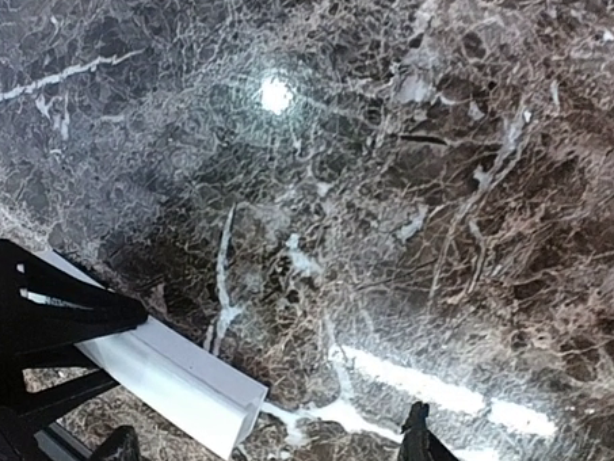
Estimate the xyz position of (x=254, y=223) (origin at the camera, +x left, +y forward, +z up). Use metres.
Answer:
(0.022, 0.194, 0.003)

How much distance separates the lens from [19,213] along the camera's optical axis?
26.1cm

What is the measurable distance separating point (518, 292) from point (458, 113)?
6.8cm

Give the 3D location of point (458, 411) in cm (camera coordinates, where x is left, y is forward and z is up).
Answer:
(-6.0, 16.6, -7.0)

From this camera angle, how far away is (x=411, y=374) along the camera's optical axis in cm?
17.3

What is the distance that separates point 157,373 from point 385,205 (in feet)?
0.39

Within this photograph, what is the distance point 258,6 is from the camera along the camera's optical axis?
0.19m

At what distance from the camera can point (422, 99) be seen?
16.4cm

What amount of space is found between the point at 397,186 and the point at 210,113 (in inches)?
3.50

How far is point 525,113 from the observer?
15.0 cm

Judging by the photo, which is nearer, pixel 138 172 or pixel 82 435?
pixel 138 172

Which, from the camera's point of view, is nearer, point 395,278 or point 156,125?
point 395,278

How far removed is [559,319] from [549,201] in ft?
0.14

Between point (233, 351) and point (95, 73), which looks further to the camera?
point (95, 73)

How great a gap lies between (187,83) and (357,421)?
0.17 metres

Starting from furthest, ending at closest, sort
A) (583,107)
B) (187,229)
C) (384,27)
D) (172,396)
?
1. (187,229)
2. (172,396)
3. (384,27)
4. (583,107)

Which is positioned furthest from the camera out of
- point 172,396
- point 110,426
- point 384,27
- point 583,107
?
point 110,426

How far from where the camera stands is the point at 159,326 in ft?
0.68

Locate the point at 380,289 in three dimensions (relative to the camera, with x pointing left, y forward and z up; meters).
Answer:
(-0.028, 0.175, -0.022)

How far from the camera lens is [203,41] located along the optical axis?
197 mm

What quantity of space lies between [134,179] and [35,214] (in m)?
0.09

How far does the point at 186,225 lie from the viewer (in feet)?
0.68

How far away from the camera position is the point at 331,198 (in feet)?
0.59
